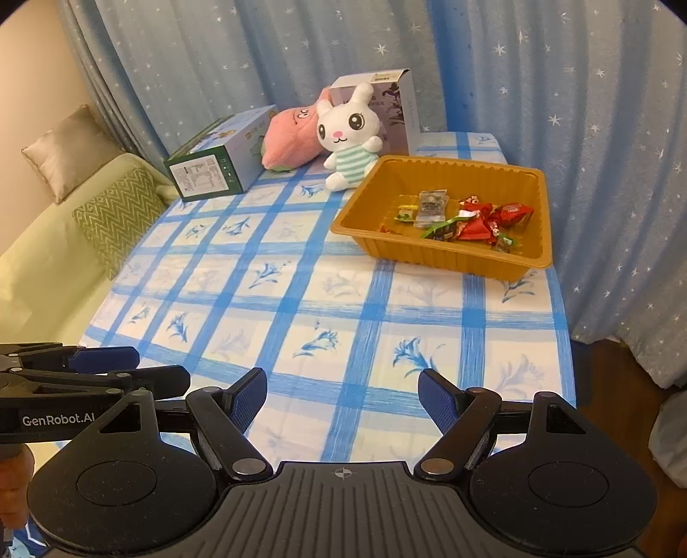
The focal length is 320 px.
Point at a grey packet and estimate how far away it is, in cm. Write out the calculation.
Pixel: (431, 206)
Opposite edges: (417, 207), (445, 211)
Size in pixels = sqrt((445 - 417)^2 + (211 - 207)^2) = 28 px
Real size: about 4.2 cm
Distance = focal length * real size / size in pixels = 320 * 4.2 / 28 = 48.0 cm
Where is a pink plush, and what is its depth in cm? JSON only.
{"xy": [292, 137], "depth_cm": 61.4}
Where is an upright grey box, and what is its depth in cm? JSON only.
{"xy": [396, 112], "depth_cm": 51.2}
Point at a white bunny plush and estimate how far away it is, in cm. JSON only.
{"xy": [350, 140], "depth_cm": 50.7}
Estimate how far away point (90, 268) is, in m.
1.15
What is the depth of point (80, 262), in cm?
109.7
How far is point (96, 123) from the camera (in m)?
1.13
